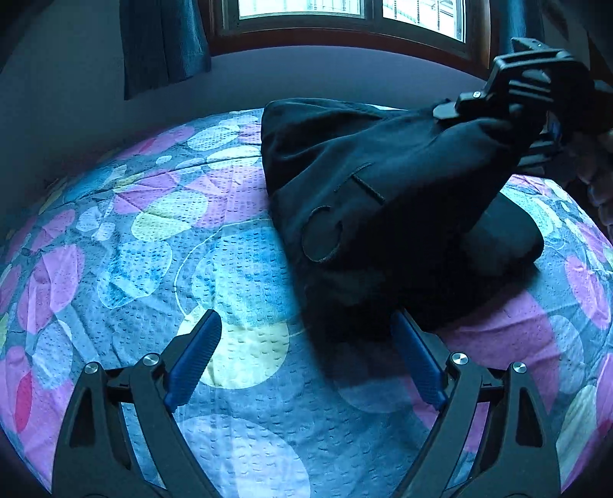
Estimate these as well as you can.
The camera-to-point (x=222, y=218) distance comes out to 25 cm.
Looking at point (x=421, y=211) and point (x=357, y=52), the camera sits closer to point (x=421, y=211).
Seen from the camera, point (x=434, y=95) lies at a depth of 69 cm.
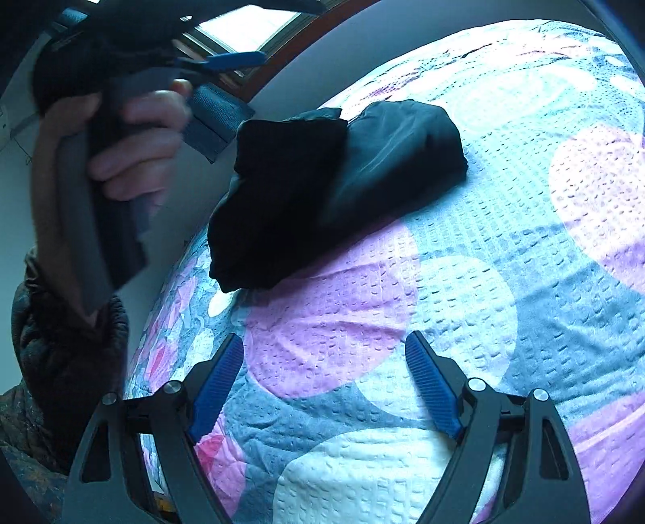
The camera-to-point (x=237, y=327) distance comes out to 28 cm.
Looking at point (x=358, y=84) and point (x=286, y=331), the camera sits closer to point (x=286, y=331).
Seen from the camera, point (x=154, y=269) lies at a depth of 102 cm.
